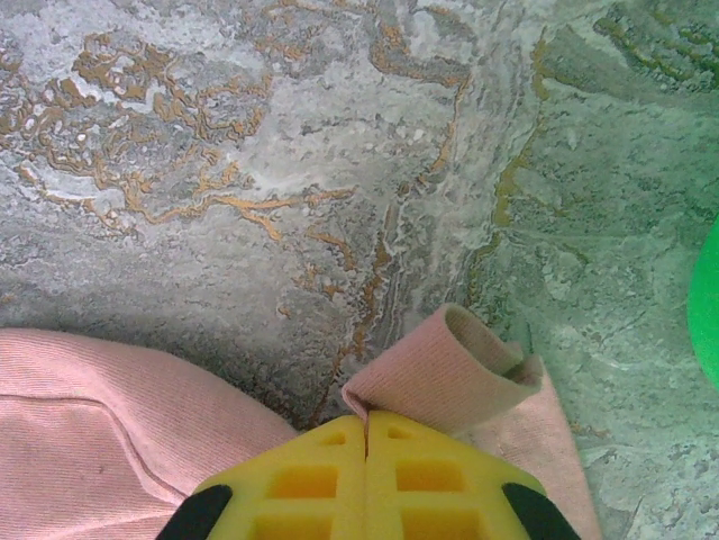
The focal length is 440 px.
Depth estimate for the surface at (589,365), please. 117mm
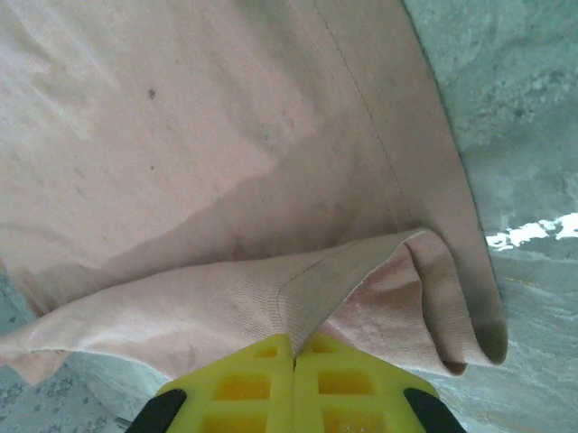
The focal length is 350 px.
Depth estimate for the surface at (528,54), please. 80mm
